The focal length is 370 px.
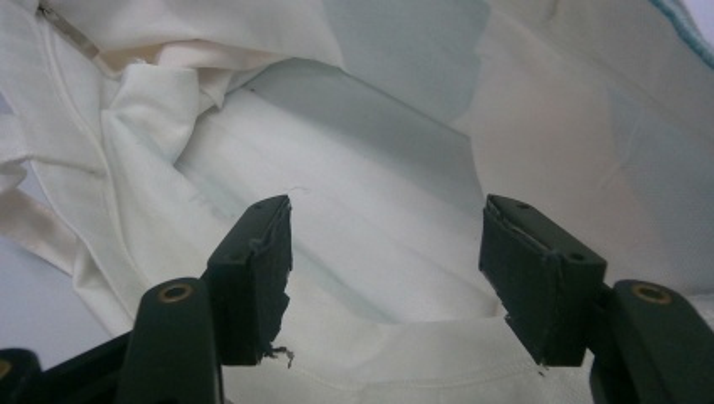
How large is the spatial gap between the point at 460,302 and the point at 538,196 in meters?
0.058

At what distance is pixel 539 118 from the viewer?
15.5 centimetres

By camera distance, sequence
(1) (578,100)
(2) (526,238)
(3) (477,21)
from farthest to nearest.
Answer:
(3) (477,21), (1) (578,100), (2) (526,238)

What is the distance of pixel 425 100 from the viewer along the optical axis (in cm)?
19.8

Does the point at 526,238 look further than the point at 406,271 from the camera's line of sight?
No

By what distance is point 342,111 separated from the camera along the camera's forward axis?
237mm

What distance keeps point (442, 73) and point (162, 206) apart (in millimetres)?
151

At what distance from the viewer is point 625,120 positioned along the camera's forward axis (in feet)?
0.401

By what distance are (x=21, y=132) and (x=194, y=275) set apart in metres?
0.086

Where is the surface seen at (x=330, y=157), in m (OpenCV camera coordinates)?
(-0.015, -0.027, 0.221)

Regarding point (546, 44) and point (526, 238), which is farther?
point (546, 44)

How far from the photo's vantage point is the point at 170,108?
0.712ft

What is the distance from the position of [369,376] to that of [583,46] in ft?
0.437

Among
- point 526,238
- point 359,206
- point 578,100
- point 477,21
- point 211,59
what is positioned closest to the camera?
point 526,238

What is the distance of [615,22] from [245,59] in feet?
0.672

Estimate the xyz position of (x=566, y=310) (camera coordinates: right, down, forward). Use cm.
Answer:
(4.0, 2.1, 6.9)

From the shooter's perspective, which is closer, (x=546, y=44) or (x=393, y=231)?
(x=546, y=44)

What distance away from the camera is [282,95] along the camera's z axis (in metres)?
0.253

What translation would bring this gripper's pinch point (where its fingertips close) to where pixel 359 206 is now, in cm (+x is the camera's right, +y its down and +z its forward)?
(-0.7, -0.4, 8.9)

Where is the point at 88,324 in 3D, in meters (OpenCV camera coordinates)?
(-0.139, 0.064, 0.189)

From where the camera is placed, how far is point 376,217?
0.644ft

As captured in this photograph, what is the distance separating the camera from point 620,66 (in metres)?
0.113

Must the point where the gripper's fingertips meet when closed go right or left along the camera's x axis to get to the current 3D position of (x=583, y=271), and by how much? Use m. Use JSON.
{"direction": "right", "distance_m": 0.033}

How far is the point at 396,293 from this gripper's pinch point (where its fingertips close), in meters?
0.073

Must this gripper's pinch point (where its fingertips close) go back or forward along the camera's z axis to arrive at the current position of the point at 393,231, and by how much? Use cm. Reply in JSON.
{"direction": "forward", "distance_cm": 7.8}

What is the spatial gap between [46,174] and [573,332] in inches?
7.03

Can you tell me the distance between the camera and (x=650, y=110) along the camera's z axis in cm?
11.1
